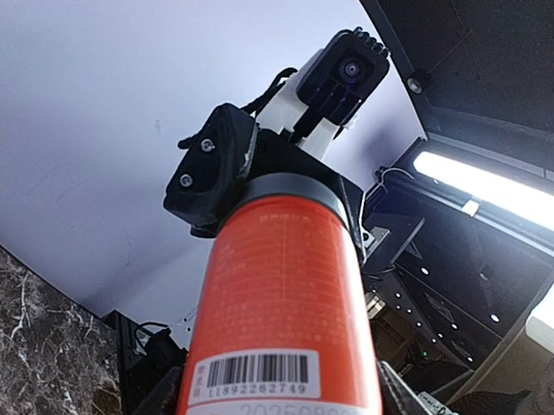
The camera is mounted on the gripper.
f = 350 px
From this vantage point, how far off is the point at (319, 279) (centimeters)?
Estimated at 8.2 cm.

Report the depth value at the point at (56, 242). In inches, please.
25.9 in or so.

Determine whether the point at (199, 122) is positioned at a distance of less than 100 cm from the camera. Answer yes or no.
Yes.

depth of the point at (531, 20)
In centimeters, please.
170.9 cm.

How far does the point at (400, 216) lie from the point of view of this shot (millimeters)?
Roughly 912 mm.

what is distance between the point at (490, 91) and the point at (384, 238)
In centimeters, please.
~239.9 cm

